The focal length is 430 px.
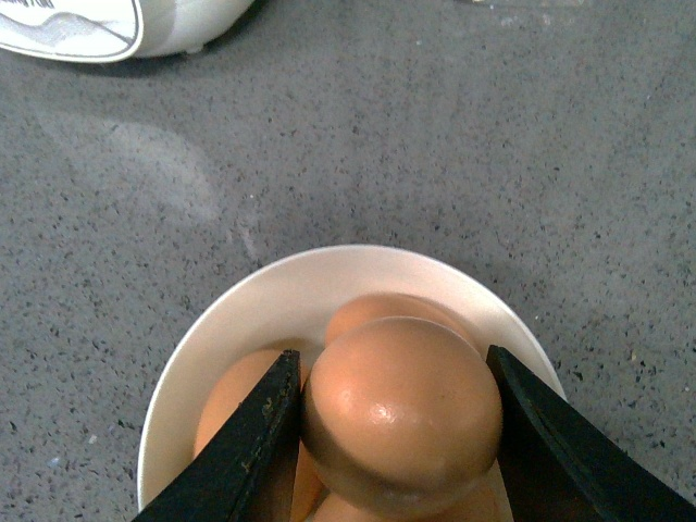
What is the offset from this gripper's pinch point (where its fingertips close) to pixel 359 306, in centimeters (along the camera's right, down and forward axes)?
(-0.4, -1.0, 3.9)

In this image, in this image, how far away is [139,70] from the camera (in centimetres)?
28.7

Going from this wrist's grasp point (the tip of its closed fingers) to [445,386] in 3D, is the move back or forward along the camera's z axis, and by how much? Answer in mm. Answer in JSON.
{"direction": "back", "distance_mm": 21}

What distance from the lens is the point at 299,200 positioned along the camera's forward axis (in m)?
0.22

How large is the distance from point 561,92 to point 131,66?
0.903 ft

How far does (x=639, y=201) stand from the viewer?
0.20 metres

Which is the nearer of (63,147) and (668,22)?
(63,147)

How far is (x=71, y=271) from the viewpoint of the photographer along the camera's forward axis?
206 millimetres

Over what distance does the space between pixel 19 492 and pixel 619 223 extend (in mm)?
269

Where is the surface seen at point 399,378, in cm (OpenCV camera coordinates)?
(0.9, 2.1, 8.0)

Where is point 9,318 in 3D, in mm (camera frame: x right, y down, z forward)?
(-154, 23, 195)

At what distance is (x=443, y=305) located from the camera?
0.14 meters

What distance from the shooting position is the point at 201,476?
2.45 inches

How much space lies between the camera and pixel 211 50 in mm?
293

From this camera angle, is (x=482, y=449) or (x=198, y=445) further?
(x=198, y=445)

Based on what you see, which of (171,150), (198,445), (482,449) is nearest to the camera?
(482,449)

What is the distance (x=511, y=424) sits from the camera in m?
0.08

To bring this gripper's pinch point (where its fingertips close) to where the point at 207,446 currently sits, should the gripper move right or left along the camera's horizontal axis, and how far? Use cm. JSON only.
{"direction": "left", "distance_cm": 3.0}

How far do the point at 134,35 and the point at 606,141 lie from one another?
26.0 cm

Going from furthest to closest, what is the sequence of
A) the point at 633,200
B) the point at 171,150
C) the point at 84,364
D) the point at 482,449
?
the point at 171,150 → the point at 633,200 → the point at 84,364 → the point at 482,449

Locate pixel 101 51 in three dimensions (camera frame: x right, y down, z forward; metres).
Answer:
(-0.143, -0.124, 0.248)

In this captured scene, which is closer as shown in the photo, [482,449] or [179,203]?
[482,449]

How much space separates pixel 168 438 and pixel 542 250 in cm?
16.5

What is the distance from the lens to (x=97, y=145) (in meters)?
0.25

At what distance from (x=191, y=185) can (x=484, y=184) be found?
15.1 cm

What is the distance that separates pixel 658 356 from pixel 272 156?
200mm

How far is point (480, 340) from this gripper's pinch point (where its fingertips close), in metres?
0.05
